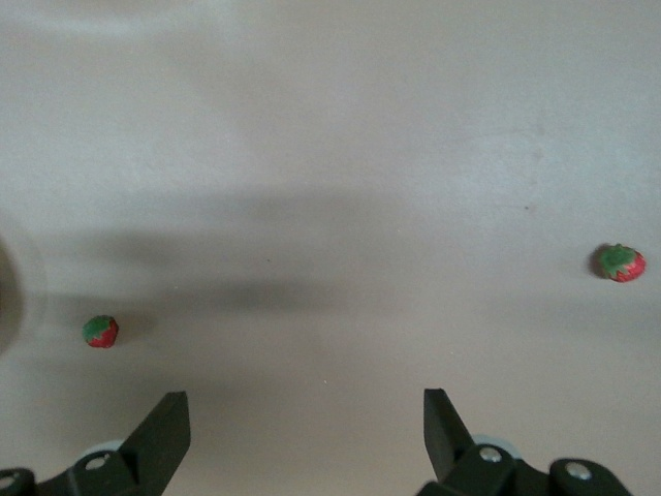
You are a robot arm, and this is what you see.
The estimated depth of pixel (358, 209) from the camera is 381 mm.
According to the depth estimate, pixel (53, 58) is 400 mm from the camera.
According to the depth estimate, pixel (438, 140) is 361 mm from the camera.
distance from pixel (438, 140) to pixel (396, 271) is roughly 127 mm
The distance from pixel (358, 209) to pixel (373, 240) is 33 mm.
